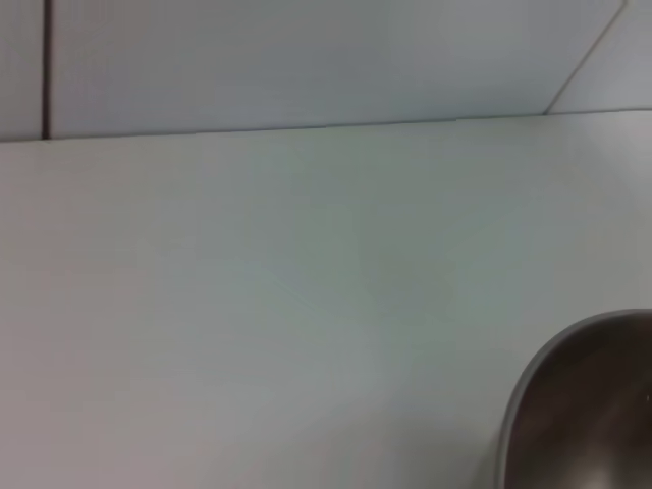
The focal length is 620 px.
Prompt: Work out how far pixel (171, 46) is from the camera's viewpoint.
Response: 32.1 cm

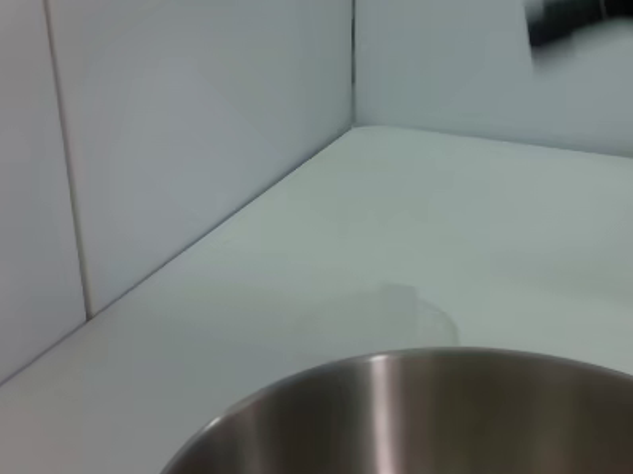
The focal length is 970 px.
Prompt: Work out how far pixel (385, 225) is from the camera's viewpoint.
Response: 69.9 cm

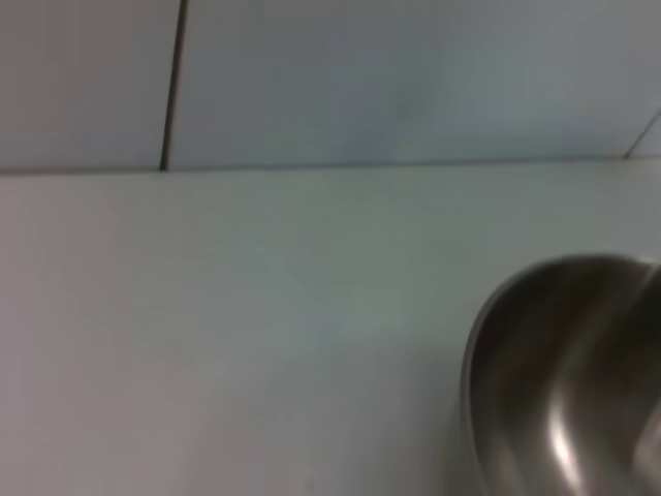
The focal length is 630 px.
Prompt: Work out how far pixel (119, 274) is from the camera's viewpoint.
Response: 31.2 cm

